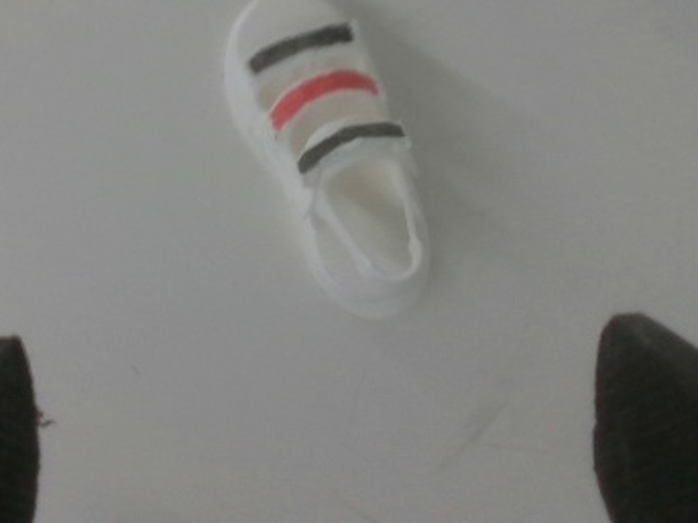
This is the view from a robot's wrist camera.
What is the Euclidean distance from the gripper fingertips to the shoe @ (326, 147)?
Close to 0.198 m.
